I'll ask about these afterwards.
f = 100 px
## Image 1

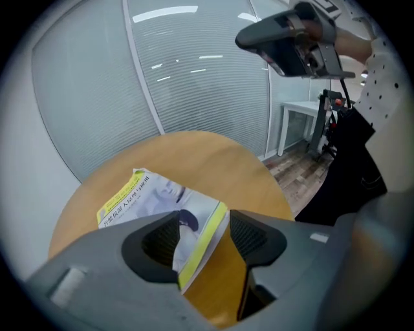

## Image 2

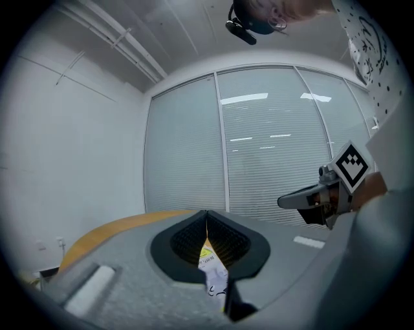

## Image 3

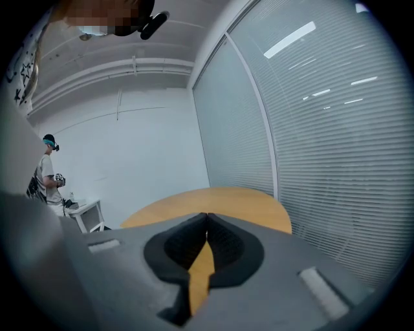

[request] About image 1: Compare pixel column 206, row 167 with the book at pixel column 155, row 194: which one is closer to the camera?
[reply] The book at pixel column 155, row 194
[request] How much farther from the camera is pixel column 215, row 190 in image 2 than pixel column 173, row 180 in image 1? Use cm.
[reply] 68.3 cm
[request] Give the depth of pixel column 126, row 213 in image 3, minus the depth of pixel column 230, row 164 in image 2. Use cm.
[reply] 35.6 cm
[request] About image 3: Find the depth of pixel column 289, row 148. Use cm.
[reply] 50.3 cm
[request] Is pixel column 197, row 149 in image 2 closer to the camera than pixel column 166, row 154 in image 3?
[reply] Yes
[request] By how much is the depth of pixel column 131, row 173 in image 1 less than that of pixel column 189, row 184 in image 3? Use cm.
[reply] 138.1 cm
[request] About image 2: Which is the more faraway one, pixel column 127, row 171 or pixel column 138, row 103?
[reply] Pixel column 138, row 103
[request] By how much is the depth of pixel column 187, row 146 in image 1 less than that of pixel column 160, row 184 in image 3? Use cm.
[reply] 114.9 cm
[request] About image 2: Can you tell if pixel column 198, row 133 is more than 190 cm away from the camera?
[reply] No
